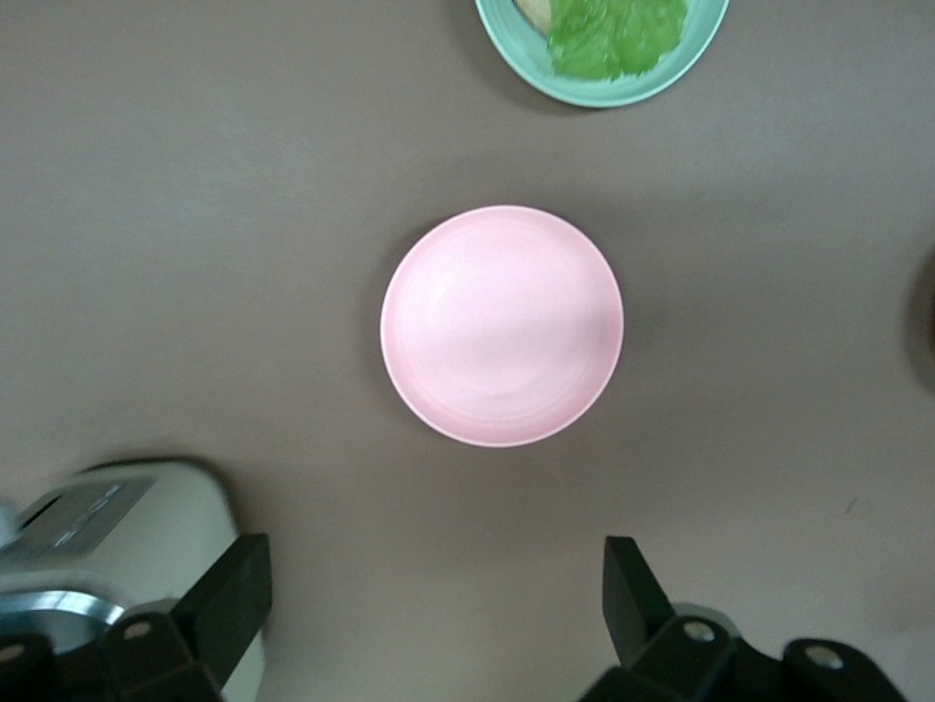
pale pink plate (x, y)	(501, 325)
